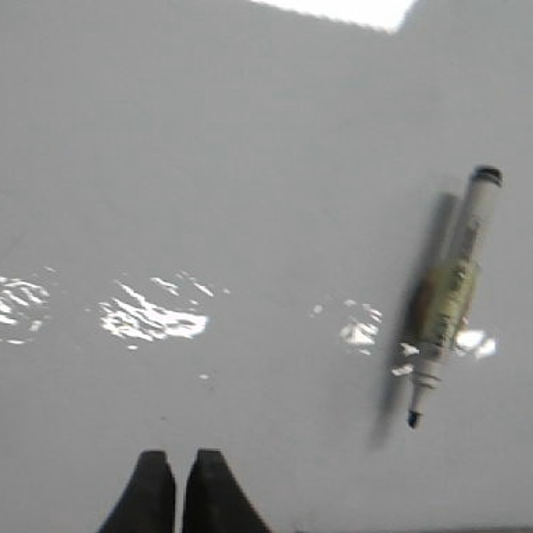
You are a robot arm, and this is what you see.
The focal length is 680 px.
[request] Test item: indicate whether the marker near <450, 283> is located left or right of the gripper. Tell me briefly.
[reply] Going by the photo, right.
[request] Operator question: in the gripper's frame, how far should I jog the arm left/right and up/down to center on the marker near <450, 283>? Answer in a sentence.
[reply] It's 13.0 centimetres to the right and 3.3 centimetres down in the gripper's frame.
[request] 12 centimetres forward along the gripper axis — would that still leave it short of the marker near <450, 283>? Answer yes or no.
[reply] yes
